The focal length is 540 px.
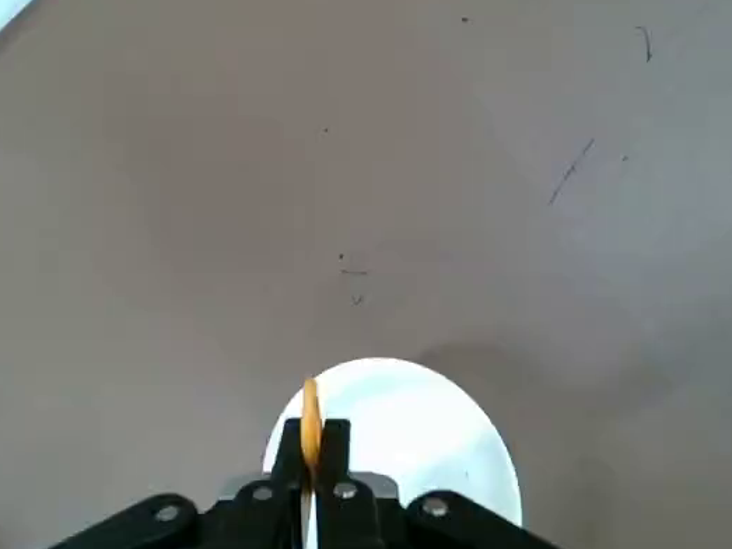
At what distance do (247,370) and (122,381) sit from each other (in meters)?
0.101

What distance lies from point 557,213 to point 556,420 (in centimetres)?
10.1

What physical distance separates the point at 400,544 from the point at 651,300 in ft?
0.658

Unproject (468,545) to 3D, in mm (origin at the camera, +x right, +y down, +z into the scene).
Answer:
(17, 45, 93)

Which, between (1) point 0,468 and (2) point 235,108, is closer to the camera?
(2) point 235,108

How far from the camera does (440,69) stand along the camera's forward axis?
31.3 cm

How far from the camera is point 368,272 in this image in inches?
12.21

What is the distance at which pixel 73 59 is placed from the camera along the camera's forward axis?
1.459 ft

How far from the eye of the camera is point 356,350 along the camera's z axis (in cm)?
30.5

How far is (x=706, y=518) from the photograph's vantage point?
0.763 ft

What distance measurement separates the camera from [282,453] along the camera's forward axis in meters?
0.130

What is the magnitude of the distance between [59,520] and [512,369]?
320 mm

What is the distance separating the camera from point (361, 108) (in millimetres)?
329

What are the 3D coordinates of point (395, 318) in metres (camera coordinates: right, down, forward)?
(0.016, 0.024, 0.300)

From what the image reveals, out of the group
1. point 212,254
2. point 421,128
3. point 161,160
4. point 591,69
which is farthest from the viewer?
point 161,160

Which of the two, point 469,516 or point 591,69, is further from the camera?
point 591,69

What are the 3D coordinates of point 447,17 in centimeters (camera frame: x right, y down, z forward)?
(4.8, -15.3, 31.6)

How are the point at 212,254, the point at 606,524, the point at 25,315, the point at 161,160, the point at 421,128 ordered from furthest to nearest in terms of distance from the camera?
the point at 25,315, the point at 161,160, the point at 212,254, the point at 421,128, the point at 606,524

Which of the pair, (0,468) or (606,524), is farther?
(0,468)

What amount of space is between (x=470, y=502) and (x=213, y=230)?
28.8 centimetres

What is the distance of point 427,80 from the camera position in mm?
315

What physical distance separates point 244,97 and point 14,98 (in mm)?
255

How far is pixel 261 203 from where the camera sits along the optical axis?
347 millimetres
